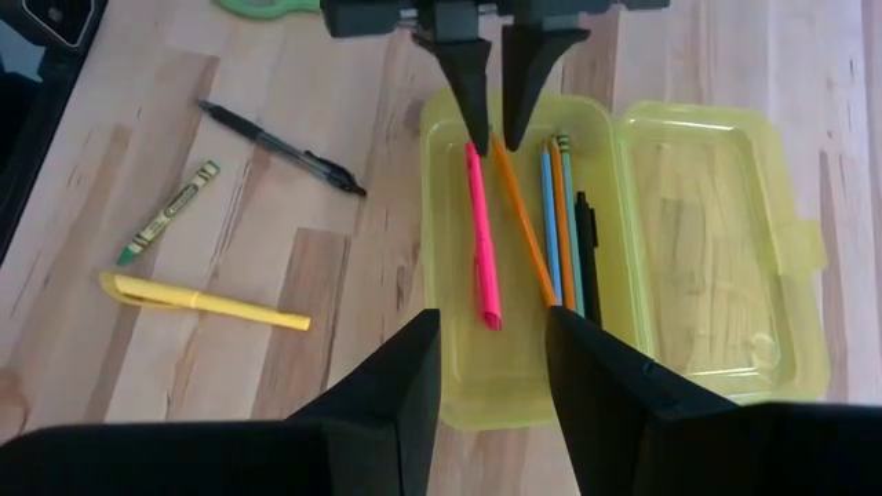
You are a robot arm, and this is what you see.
<question>If a hand at the photo's centre retreats from the green crayon, does it go right or left?</question>
<answer>right</answer>
<question>Which way should a virtual pan shift the view, right or left, so that the green crayon drifts toward the centre?</question>
<answer>left</answer>
